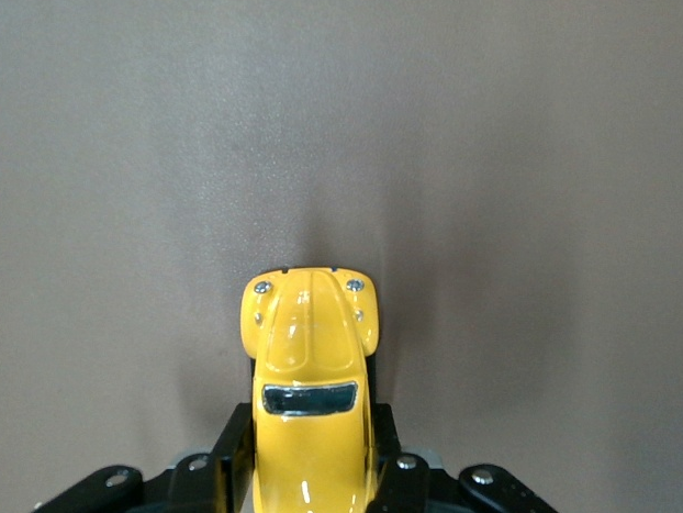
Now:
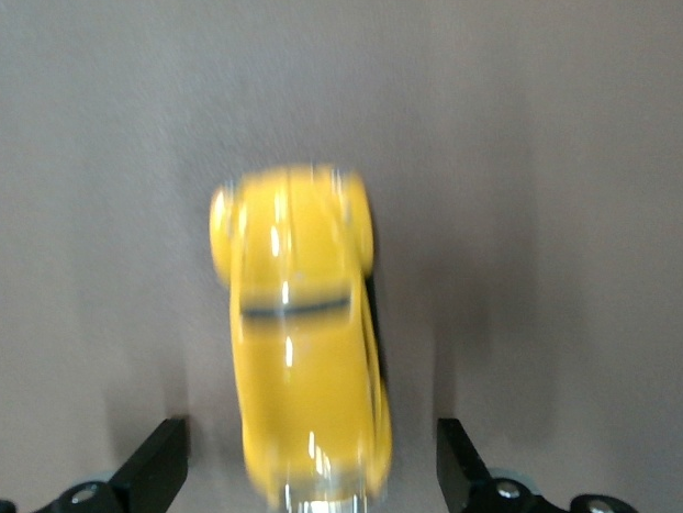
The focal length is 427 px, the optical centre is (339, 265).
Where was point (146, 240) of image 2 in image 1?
[183, 167]
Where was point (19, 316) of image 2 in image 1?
[62, 225]
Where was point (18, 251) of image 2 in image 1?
[66, 164]
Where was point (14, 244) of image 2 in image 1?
[64, 158]
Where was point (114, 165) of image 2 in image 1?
[161, 94]
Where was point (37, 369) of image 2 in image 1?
[74, 274]
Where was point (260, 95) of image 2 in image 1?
[301, 43]
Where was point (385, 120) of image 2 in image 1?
[413, 79]
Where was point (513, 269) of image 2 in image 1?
[515, 231]
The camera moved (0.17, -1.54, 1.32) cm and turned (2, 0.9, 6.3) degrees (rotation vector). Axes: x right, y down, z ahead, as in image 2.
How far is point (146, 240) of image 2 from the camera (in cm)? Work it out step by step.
In image 1: (183, 167)
Lens distortion: small
With the camera's turn undone = (183, 167) rotated by (-2, -0.9, -6.3) degrees = (167, 200)
Parallax in y = 200 - 240 = -40 px
Pixels from centre = 200 - 265 = -65 px
Depth = (focal length * move down - pixels from centre * move ahead) / parallax = (427 * (-1.54) - (-65) * 1.32) / (-40) = (-657.58 - (-85.8)) / (-40) = -571.78 / (-40) = 14.3 cm
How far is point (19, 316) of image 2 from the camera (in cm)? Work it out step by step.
In image 1: (62, 225)
Lens distortion: small
With the camera's turn undone = (62, 225) rotated by (-2, -0.9, -6.3) degrees = (51, 271)
Parallax in y = 271 - 316 = -45 px
Pixels from centre = 271 - 265 = 6 px
Depth = (focal length * move down - pixels from centre * move ahead) / parallax = (427 * (-1.54) - 6 * 1.32) / (-45) = (-657.58 - 7.92) / (-45) = -665.5 / (-45) = 14.8 cm
